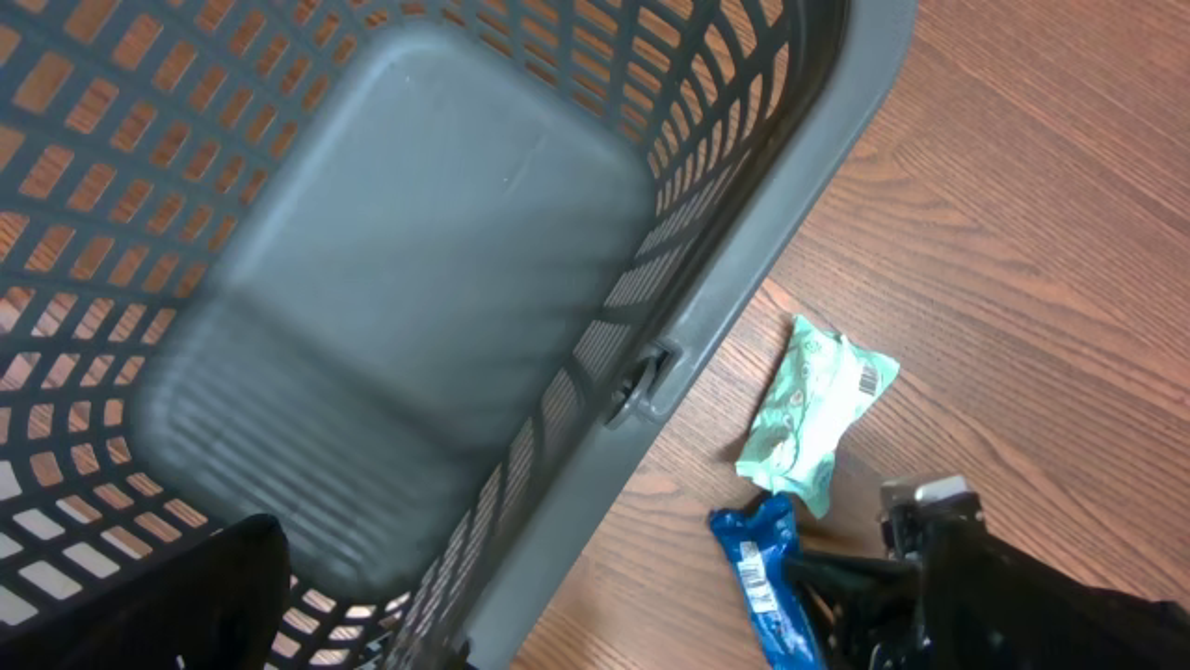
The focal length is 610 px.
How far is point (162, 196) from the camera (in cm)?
33.4
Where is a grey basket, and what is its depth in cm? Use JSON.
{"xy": [415, 220], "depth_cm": 41.7}
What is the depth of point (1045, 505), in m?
0.437
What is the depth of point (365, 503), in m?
0.414
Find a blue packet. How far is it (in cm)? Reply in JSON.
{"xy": [757, 538], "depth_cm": 41.2}
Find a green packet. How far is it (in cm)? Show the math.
Position in the image: (832, 380)
Edge pixels: (774, 490), (849, 340)
Apparent size = √((849 − 774)² + (490 − 340)²) = 168 px
Real size ≈ 11.5 cm
Depth = focal length × real size ÷ apparent size = 610 × 11.5 ÷ 168 = 41.8 cm
